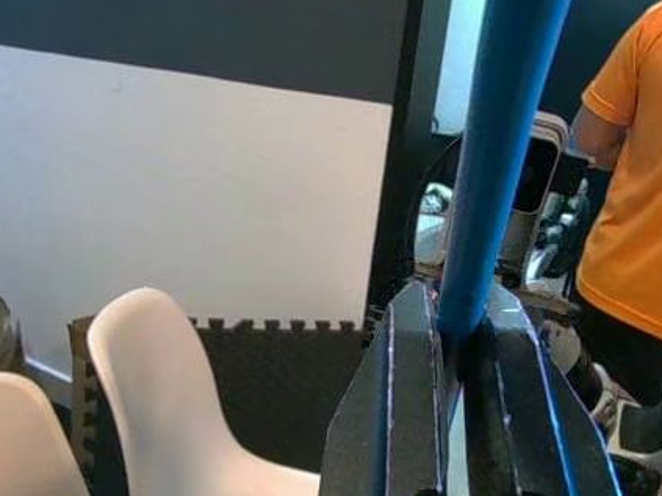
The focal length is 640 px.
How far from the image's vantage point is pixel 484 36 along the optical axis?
0.205ft

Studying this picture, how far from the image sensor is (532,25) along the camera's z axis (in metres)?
0.060

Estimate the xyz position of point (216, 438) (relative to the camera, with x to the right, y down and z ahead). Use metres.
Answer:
(-0.157, 0.267, 0.931)

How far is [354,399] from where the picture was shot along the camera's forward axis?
0.254ft

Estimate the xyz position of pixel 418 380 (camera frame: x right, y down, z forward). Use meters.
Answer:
(0.011, 0.016, 0.077)

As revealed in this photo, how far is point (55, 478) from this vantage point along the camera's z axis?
742 mm

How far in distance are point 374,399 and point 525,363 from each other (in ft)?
0.065

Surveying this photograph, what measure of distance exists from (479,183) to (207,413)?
0.924 m

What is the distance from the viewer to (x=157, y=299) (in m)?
0.933

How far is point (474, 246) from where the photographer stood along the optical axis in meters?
0.078

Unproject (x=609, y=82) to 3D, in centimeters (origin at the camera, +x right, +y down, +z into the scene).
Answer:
(45.4, -27.0, 98.2)

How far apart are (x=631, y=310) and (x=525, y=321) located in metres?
1.047

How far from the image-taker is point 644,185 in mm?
965

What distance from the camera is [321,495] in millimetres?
70

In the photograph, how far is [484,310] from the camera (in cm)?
8.8

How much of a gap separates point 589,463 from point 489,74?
0.043m
